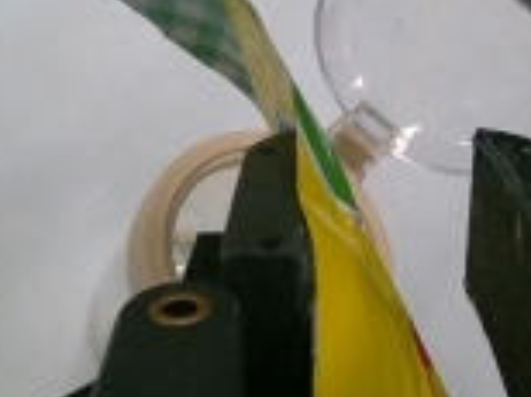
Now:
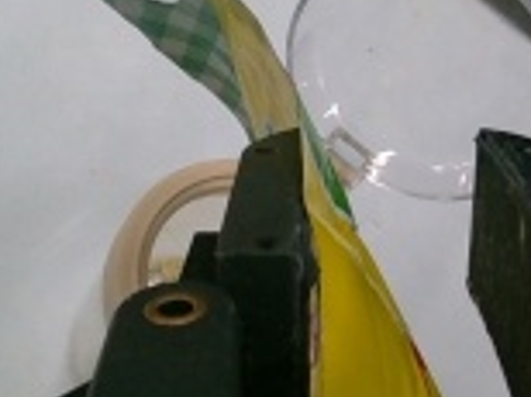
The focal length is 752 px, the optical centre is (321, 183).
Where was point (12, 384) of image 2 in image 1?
[33, 356]
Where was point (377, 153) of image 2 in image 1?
[402, 128]
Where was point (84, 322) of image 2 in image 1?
[106, 293]
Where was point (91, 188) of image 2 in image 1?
[110, 162]
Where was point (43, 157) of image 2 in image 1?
[63, 130]
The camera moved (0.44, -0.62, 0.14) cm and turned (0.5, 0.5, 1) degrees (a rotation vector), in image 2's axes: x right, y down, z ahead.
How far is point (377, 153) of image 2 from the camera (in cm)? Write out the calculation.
Match in image 1: (402, 128)
Lens distortion: small
Without the rotation = (402, 128) rotated by (-0.5, -0.5, -1) degrees = (394, 133)
Shift in y = 133 − 153 = -20 px
Pixels from centre = 133 − 183 = -50 px
Depth = (focal length × move down − pixels from centre × move ahead) ÷ shift = (752 × (-0.62) − (-50) × 0.14) ÷ (-20) = (-466.24 − (-7)) ÷ (-20) = -459.24 ÷ (-20) = 23.0 cm
